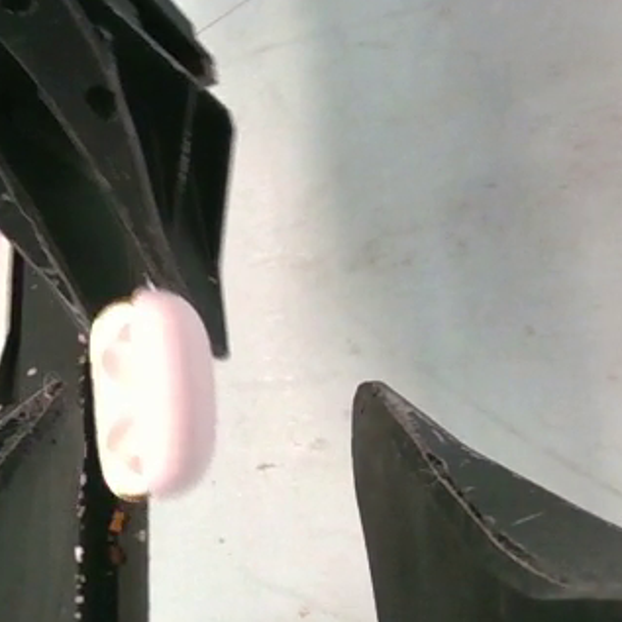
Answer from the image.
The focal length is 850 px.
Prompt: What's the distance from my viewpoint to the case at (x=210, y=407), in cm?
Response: Around 22.7 cm.

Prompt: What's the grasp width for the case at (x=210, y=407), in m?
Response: Something like 0.033 m.

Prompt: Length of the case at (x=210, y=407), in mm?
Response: I'd put the case at (x=210, y=407) at 56 mm.

